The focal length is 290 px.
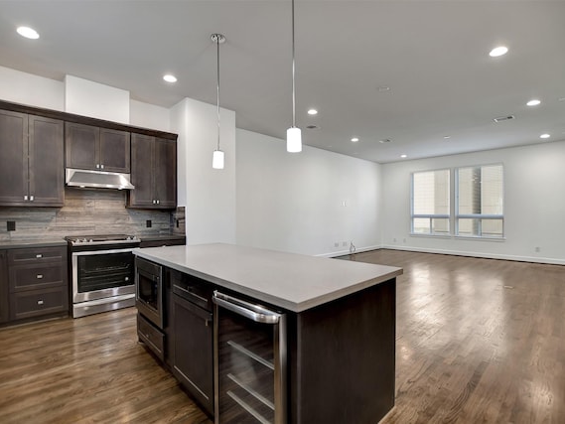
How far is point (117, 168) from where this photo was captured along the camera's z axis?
398cm

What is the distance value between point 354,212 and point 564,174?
4.85 m

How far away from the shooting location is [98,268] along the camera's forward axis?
3620mm

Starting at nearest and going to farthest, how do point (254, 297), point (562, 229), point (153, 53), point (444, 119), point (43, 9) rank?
point (254, 297) < point (43, 9) < point (153, 53) < point (444, 119) < point (562, 229)

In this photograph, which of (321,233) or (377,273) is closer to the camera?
(377,273)

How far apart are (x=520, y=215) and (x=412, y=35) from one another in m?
6.69

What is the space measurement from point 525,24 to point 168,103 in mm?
4413

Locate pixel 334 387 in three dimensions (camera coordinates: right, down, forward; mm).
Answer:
(251, 855, 1394)

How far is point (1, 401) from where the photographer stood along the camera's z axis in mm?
1952

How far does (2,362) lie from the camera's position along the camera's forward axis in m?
2.45

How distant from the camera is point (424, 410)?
6.15 feet

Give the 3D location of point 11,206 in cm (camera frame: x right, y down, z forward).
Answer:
(-310, -7, 330)

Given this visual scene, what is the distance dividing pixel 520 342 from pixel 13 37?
5.79 m

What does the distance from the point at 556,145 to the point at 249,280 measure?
28.1ft

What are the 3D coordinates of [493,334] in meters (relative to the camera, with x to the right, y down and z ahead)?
(2.21, 1.28, 2.99)

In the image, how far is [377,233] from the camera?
9663mm

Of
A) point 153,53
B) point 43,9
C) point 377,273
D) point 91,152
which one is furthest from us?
point 91,152

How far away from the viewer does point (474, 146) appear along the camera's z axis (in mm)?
7201

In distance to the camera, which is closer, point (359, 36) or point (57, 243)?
point (359, 36)

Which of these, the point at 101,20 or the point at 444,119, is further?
the point at 444,119

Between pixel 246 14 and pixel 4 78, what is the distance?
124 inches

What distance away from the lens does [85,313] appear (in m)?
3.55

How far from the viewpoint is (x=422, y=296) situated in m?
4.30
